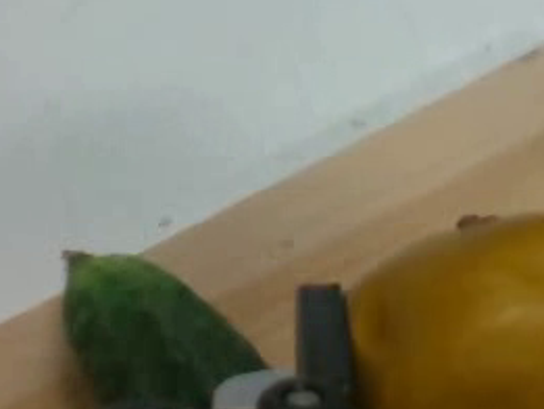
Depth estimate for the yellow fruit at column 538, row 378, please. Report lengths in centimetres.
around 14.8 centimetres
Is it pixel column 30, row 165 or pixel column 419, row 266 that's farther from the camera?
pixel column 30, row 165
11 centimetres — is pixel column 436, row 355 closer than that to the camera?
no
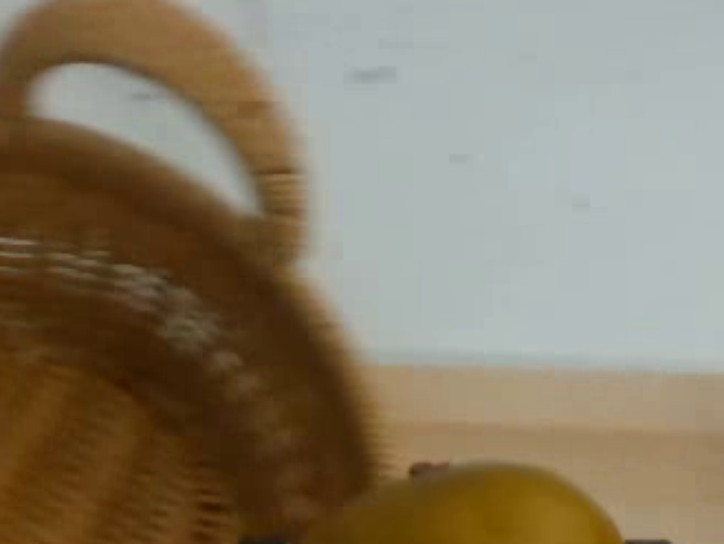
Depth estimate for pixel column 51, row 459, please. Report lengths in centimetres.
around 41.8 centimetres
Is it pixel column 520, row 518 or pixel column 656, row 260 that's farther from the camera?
pixel column 656, row 260
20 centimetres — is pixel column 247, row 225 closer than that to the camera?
no
